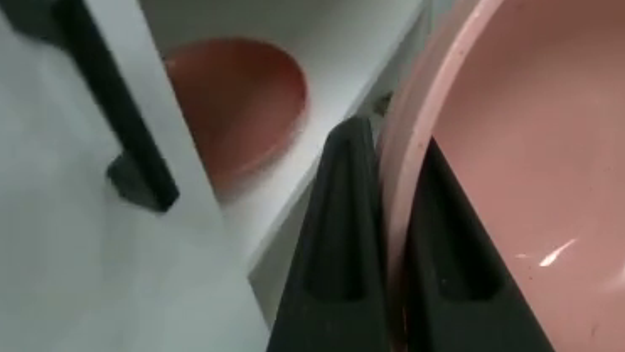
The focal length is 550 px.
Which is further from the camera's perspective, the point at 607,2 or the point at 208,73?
the point at 208,73

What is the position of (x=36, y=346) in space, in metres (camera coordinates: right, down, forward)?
(-0.098, 0.061, 0.202)

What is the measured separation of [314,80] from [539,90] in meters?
0.349

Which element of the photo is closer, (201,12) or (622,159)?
(622,159)

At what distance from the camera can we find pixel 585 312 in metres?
0.167

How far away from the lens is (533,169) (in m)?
0.165

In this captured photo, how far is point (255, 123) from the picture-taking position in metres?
0.447

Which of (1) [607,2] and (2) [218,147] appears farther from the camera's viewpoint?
(2) [218,147]

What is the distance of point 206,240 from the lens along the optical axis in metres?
0.289

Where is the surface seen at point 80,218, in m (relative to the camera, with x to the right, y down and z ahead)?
(-0.084, 0.015, 0.205)

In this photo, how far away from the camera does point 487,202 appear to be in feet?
0.531

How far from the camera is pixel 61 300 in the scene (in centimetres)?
20.7

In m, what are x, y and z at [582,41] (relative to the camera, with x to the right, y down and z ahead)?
(0.077, -0.039, 0.154)

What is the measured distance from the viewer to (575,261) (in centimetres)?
17.0

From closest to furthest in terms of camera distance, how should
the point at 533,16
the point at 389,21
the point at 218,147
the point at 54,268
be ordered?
the point at 533,16 → the point at 54,268 → the point at 218,147 → the point at 389,21

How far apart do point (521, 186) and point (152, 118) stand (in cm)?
14.3

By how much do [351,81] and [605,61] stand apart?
34.0 centimetres

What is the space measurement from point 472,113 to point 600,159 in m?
0.050

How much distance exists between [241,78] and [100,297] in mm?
289

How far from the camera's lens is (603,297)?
0.168 meters

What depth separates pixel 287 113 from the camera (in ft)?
1.487

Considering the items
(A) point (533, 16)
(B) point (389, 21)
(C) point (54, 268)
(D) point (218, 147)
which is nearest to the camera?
(A) point (533, 16)

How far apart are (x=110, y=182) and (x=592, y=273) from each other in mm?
173
